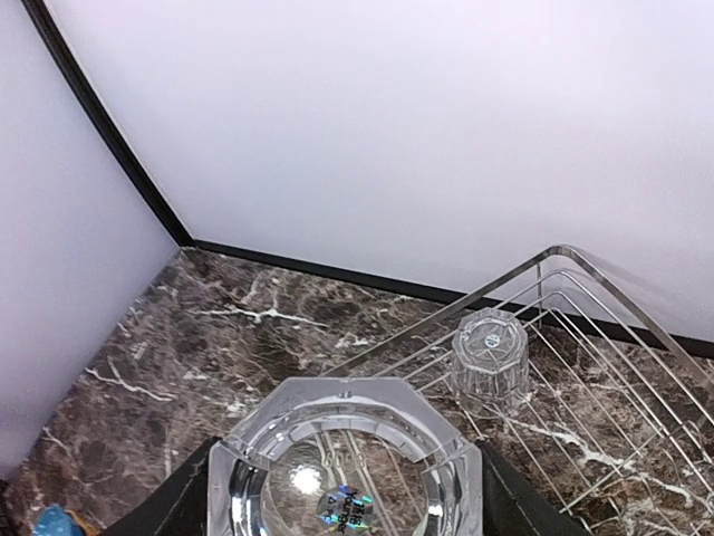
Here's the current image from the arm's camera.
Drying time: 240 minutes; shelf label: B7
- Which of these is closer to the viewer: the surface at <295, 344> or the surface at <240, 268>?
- the surface at <295, 344>
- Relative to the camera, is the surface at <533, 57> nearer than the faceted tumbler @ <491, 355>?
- yes
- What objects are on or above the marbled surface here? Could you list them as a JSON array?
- ["metal wire rack", "clear faceted glass upside down on the rack", "clear faceted glass with a shiny sticker in the foreground", "blue and orange object at the lower left edge"]
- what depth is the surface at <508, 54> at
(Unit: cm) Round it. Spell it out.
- twenty-six centimetres
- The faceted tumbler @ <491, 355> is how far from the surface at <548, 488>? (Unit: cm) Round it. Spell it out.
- sixteen centimetres
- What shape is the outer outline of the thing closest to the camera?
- It has a faceted, roughly octagonal outline.
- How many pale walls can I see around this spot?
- Two walls
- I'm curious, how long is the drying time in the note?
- The drying time is 240 minutes.
